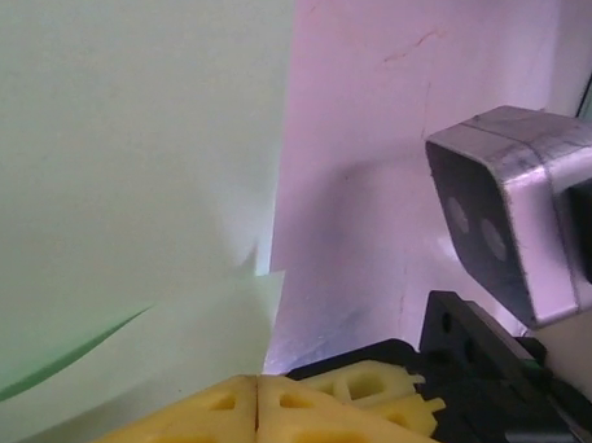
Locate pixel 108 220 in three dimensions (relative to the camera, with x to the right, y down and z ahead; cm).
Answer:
(-3.5, 0.0, 9.1)

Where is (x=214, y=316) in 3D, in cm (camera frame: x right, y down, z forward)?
(-2.0, 2.3, 12.4)

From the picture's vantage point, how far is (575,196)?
10.0 centimetres

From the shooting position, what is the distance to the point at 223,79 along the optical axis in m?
0.105

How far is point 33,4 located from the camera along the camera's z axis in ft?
0.232

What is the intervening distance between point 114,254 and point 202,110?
1.33 inches

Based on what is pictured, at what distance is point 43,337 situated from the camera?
87 mm

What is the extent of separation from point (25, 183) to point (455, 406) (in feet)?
0.339

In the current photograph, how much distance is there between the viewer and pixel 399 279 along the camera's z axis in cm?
21.3

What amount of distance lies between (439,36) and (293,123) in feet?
0.274

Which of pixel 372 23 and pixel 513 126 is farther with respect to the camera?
pixel 372 23

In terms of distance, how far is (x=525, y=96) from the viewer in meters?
0.286

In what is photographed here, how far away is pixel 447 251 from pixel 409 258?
4.4cm

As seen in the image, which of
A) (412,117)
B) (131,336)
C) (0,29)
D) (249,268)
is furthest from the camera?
(412,117)

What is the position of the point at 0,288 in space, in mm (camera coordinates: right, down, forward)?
(-48, 11, 78)

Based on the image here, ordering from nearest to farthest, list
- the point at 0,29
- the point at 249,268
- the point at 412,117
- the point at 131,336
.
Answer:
the point at 0,29
the point at 131,336
the point at 249,268
the point at 412,117

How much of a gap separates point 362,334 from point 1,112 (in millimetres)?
156

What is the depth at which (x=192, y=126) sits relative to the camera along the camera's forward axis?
0.333ft

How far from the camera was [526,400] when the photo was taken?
124 mm

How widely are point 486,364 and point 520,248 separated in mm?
47

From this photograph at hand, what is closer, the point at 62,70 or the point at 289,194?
the point at 62,70

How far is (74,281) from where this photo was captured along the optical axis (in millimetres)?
89

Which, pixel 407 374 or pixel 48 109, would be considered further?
pixel 407 374
